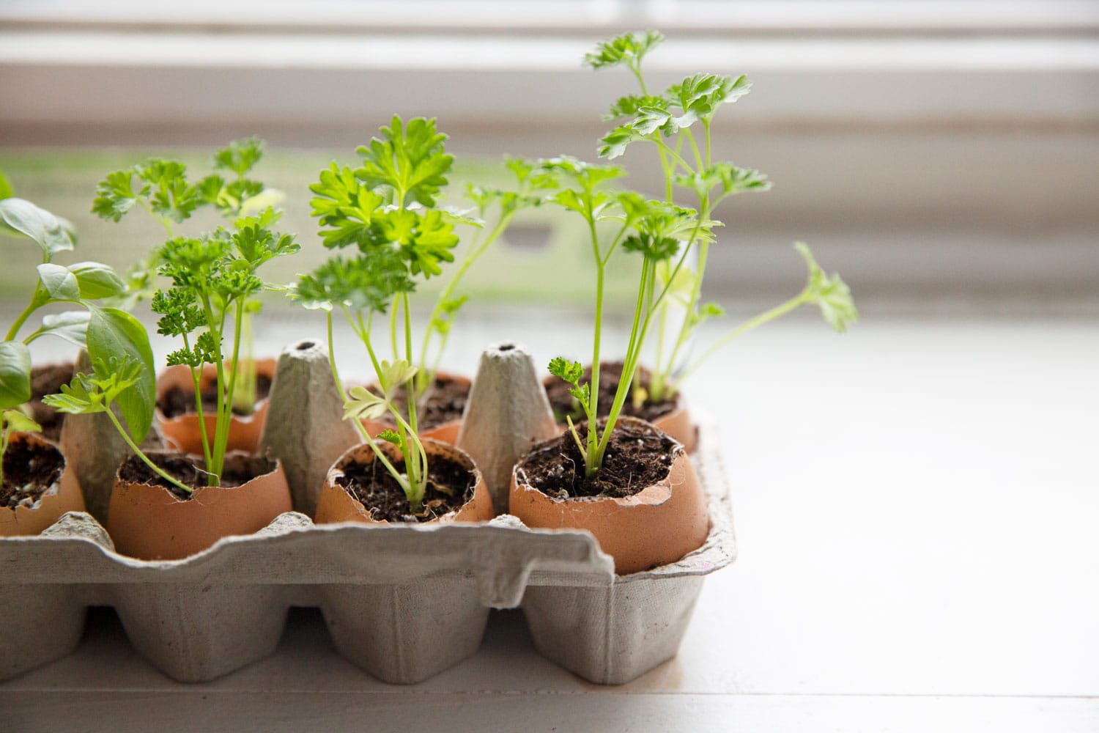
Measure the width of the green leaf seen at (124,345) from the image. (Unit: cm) Just about 1.3 cm.
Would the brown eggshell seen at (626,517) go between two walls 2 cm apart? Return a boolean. False
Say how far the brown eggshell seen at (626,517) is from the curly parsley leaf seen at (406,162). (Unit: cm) I get 9.2 cm.
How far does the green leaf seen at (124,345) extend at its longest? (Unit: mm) That's around 29 mm.
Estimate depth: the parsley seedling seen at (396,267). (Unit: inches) About 11.6 in from the camera.
